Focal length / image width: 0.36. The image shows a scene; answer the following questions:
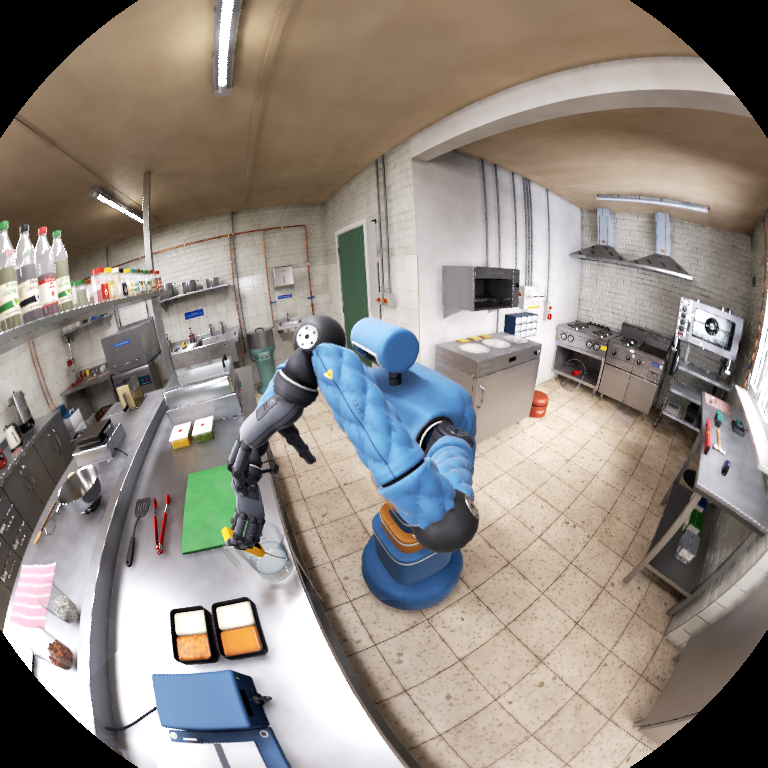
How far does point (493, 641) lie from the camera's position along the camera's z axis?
0.868 metres

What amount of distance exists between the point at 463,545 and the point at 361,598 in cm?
134.1

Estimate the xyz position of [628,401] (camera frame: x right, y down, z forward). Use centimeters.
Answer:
(307.5, 22.0, 248.4)

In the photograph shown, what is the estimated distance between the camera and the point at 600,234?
255.9 cm

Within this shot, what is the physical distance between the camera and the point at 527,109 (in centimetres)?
72.7

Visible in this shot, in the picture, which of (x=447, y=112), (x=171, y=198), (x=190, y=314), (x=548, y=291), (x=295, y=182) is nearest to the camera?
(x=447, y=112)

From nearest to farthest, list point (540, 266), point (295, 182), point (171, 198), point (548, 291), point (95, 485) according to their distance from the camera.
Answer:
point (95, 485)
point (171, 198)
point (295, 182)
point (540, 266)
point (548, 291)

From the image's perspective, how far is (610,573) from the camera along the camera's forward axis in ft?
3.285

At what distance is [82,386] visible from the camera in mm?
2032

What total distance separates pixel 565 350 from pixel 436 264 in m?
2.881

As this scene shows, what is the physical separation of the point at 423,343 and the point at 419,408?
1640 mm

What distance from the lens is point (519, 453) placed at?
7.335 feet

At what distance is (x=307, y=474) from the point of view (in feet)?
7.129

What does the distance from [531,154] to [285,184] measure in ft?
8.206

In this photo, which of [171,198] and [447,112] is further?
[171,198]

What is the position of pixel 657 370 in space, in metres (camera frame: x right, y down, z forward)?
(3.180, -0.157, 2.058)

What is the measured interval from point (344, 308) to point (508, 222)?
7.102ft

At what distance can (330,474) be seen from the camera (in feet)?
7.128

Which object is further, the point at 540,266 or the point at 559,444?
the point at 540,266

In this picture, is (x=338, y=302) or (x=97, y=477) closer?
(x=97, y=477)

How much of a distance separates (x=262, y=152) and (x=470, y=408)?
2336mm

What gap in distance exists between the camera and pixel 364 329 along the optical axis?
732 mm

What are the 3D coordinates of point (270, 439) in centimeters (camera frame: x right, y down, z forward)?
(-117.8, 57.6, 264.6)
